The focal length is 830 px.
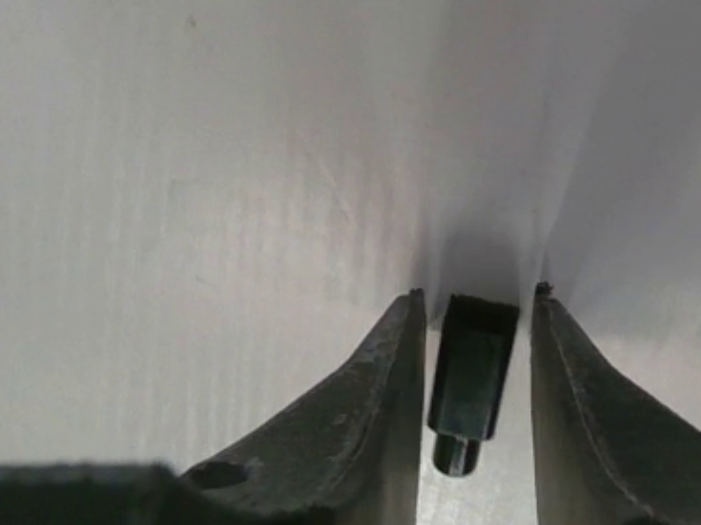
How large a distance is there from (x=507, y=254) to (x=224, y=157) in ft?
0.17

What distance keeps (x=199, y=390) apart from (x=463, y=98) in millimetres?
83

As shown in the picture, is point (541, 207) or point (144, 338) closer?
point (541, 207)

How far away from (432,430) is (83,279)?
0.07m

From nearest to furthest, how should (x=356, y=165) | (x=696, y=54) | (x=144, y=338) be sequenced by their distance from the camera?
(x=696, y=54), (x=356, y=165), (x=144, y=338)

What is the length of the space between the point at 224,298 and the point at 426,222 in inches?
1.72

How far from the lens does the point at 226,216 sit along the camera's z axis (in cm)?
15.7

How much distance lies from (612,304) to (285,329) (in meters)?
0.06

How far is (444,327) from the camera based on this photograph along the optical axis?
5.88 inches

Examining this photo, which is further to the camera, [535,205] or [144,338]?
[144,338]

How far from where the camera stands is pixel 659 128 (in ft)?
0.42

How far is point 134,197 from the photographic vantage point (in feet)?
0.53

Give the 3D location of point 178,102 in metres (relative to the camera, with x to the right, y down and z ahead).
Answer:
(-0.029, -0.028, 0.149)

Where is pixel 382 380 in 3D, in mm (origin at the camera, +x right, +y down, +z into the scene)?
(4, 15, 103)

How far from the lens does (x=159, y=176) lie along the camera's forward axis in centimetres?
15.7

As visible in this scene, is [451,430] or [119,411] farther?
[119,411]

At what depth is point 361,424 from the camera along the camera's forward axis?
9.1cm

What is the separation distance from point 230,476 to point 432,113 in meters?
0.08

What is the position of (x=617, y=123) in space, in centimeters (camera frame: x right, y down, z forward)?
(4.4, -2.3, 13.0)

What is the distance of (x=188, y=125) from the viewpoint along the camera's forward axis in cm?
15.1

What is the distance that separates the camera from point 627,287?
142mm

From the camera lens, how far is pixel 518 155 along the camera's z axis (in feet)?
0.45

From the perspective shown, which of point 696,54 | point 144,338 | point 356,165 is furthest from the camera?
point 144,338
